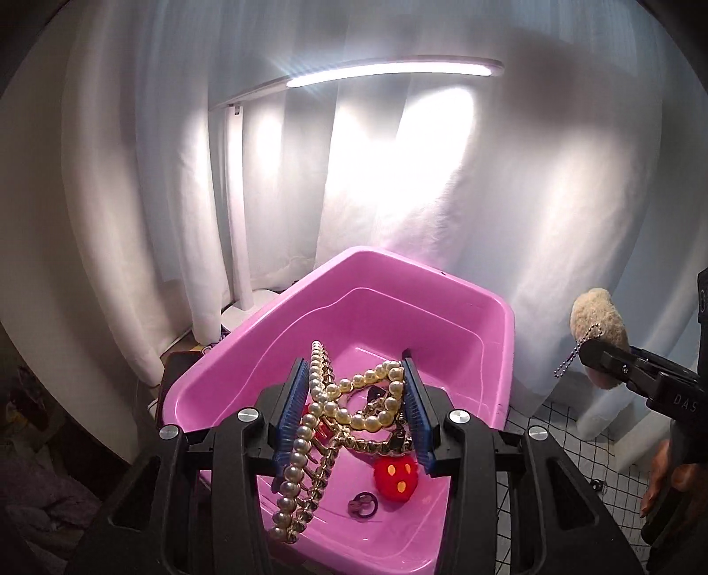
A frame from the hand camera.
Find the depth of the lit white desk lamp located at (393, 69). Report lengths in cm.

21.1

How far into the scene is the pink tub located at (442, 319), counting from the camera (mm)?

388

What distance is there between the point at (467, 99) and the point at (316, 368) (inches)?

12.7

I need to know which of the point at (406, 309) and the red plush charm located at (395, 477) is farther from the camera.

point at (406, 309)

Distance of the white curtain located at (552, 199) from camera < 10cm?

No.

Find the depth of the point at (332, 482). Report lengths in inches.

11.5

